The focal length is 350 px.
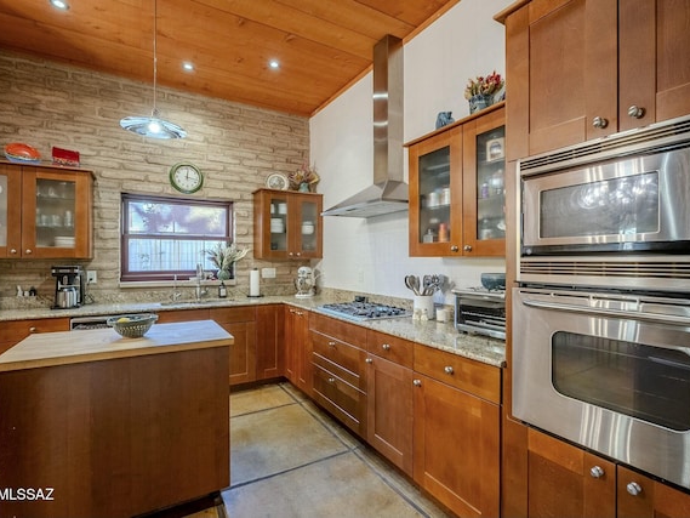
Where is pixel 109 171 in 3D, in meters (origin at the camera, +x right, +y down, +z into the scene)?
(-2.44, -0.91, 3.57)

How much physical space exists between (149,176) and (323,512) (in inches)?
140

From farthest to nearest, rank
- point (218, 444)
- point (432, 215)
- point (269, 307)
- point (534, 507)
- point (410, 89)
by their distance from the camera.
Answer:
point (269, 307), point (410, 89), point (432, 215), point (218, 444), point (534, 507)

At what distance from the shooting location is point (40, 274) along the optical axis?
10.7 ft

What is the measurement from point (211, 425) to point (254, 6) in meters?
2.92

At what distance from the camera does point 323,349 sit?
3012mm

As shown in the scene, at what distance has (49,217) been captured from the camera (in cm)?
317

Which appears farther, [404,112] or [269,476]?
[404,112]

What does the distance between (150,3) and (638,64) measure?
3.04 meters

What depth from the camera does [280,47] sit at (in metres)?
3.16

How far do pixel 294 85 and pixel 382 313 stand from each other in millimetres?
2752

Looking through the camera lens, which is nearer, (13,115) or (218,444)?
(218,444)

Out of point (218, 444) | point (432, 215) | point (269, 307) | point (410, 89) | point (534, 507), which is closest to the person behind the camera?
point (534, 507)

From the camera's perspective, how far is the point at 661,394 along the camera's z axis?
114 cm

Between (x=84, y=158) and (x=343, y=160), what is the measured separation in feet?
8.80

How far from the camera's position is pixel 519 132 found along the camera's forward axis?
1.53 metres

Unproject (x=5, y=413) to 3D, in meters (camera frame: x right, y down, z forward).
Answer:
(-1.50, 0.68, 1.50)

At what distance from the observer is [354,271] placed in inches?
149

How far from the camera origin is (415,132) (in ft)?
9.85

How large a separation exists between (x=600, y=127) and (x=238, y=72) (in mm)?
3368

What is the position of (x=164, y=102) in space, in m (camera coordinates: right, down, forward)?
(-2.01, -1.74, 3.84)

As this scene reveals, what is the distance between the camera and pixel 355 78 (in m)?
3.73

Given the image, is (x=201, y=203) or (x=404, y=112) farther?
(x=201, y=203)
